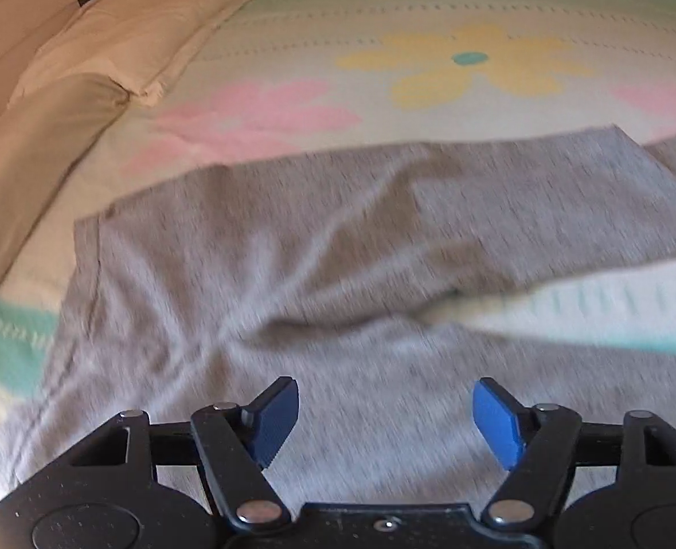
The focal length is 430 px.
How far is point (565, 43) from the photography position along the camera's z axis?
512mm

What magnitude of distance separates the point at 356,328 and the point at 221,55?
1.929 ft

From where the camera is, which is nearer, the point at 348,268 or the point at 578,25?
the point at 348,268

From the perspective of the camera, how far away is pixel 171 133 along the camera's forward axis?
516 millimetres

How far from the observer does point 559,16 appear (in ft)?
1.88

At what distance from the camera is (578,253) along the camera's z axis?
0.955 feet

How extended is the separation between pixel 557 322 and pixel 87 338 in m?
0.37

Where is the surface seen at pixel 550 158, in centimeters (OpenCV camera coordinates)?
(20.1, -11.4, 36.4)

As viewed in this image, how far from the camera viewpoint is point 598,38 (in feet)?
1.70

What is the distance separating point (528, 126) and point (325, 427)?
355 millimetres

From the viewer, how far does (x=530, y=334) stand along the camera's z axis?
0.27 meters

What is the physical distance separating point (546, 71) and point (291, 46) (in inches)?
15.30

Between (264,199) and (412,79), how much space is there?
9.89 inches

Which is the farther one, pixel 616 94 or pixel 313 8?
pixel 313 8

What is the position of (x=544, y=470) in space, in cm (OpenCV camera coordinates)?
(3.7, 3.7, 6.7)

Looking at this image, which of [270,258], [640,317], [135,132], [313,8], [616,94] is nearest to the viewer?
[640,317]

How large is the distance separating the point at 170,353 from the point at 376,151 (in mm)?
261

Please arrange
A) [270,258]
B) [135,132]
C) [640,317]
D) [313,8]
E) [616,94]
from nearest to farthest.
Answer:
[640,317] < [270,258] < [616,94] < [135,132] < [313,8]

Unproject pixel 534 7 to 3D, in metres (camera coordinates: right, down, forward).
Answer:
(0.337, -0.494, 0.604)

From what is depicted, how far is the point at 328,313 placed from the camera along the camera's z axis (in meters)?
0.29

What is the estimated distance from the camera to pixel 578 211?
316mm

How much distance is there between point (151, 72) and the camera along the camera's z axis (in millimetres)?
619

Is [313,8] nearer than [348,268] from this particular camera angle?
No
